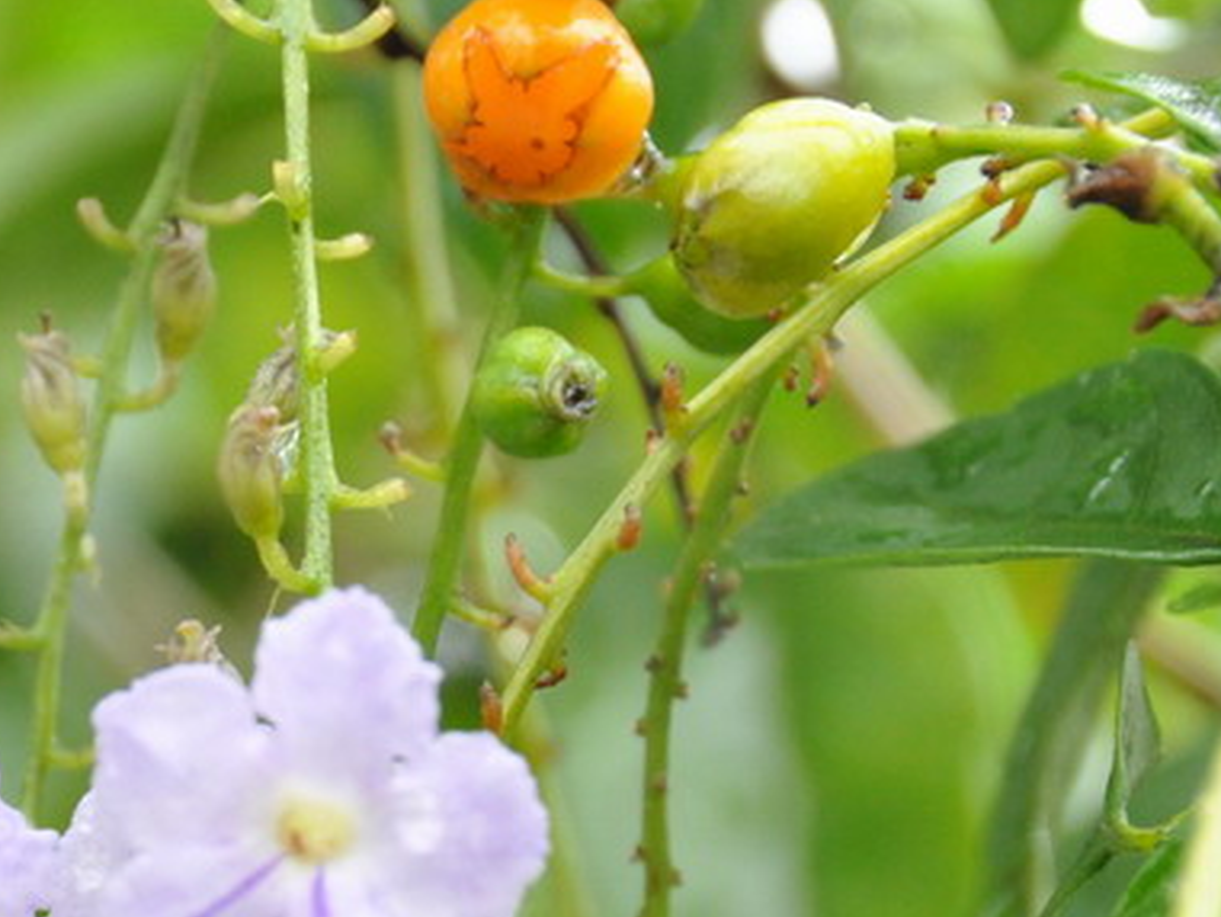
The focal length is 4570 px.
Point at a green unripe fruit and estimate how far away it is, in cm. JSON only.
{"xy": [780, 203], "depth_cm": 18.3}
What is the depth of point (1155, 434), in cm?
20.3
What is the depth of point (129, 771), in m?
0.170
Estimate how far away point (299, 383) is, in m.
0.184
